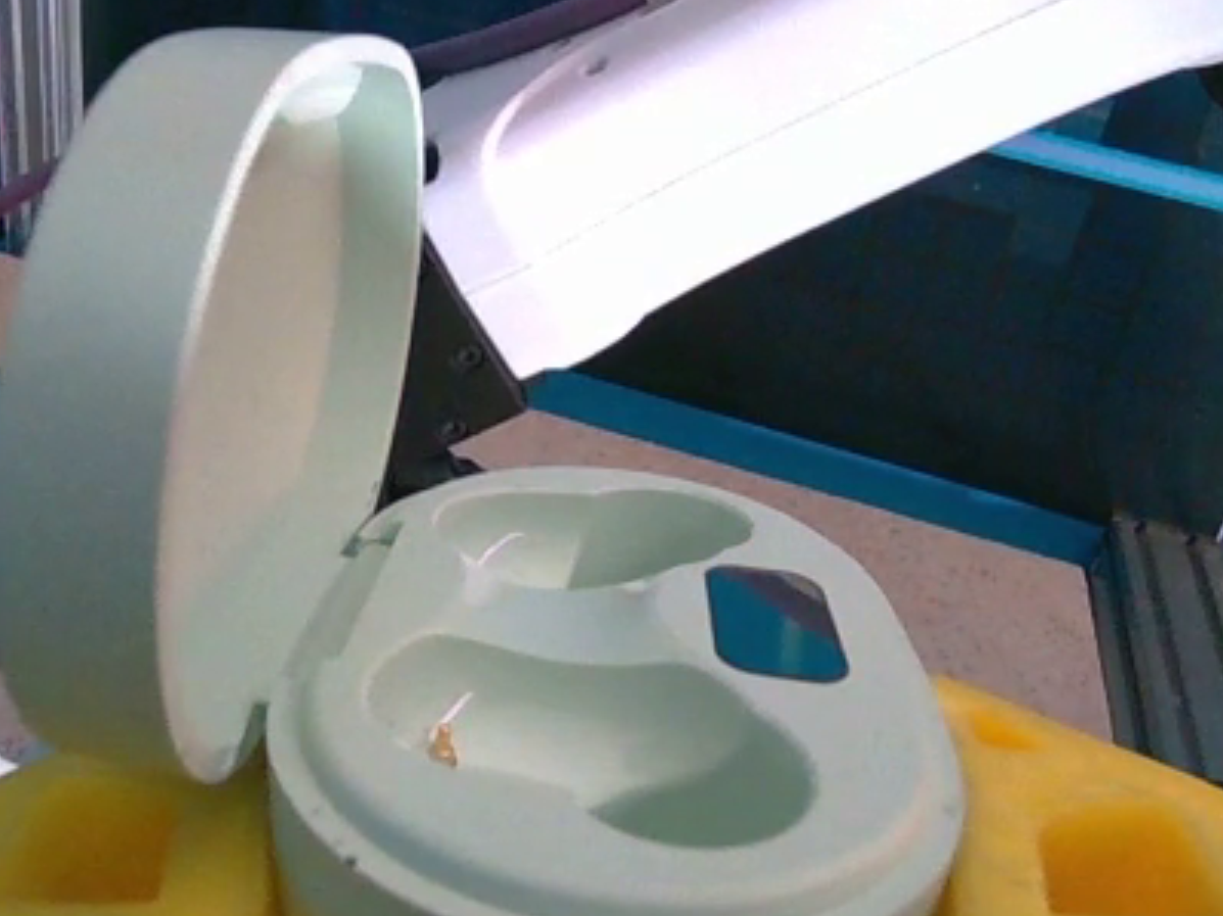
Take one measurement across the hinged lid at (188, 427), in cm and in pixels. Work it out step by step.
True span ~ 3.7 cm
Opposite edges: (115, 757), (277, 30)
Apparent span = sqrt((277 - 115)**2 + (757 - 30)**2) = 745 px
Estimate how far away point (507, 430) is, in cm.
69.3
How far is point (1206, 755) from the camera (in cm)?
54.1
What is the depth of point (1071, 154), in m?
0.640
